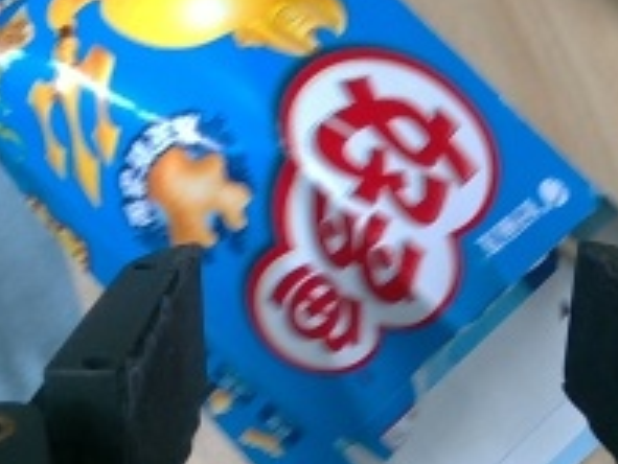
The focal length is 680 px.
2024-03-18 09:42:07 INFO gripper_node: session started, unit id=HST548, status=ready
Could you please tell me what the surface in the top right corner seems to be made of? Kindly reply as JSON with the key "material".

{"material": "wood or a wood-look material"}

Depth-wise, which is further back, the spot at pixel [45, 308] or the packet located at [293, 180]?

The spot at pixel [45, 308] is deeper.

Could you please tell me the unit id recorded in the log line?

The unit id is HST548.

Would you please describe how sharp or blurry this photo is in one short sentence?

The photo is noticeably blurry, with soft edges and unclear small print.

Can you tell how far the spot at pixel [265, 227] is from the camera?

The depth is 13.5 cm.

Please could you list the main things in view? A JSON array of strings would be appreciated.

["blue snack package with red characters", "black gripper fingers", "light wood-coloured surface", "white object at the lower right", "grey-blue area at the left edge"]

